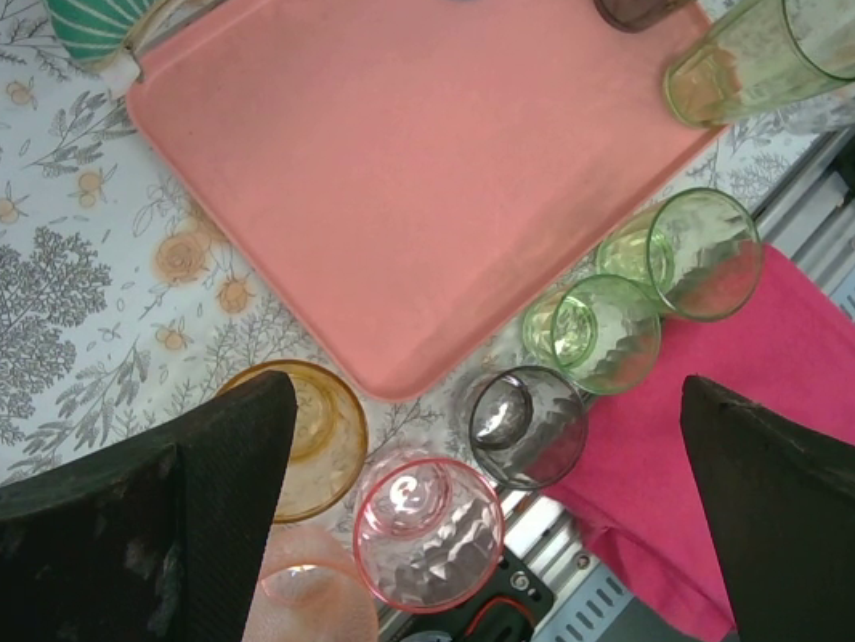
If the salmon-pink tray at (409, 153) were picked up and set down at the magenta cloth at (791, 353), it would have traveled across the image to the right.
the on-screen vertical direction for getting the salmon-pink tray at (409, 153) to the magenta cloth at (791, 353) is down
